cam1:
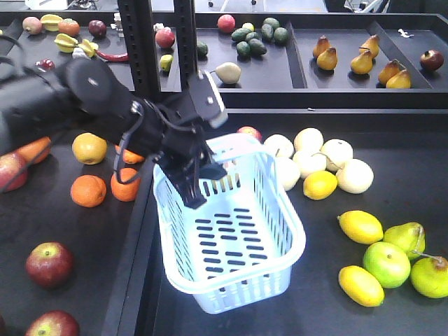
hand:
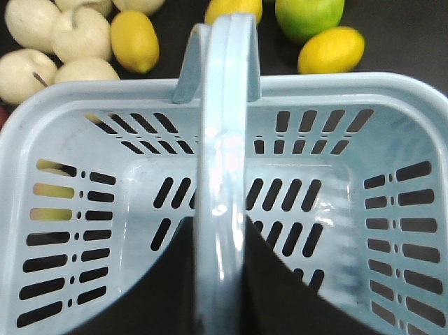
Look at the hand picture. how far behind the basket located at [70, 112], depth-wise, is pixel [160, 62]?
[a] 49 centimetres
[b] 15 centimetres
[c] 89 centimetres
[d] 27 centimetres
d
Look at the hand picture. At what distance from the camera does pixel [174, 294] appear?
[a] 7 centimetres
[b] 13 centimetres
a
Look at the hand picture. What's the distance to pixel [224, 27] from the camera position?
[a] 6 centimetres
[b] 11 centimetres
b
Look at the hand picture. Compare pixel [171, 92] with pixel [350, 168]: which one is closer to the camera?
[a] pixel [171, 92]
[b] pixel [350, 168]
a
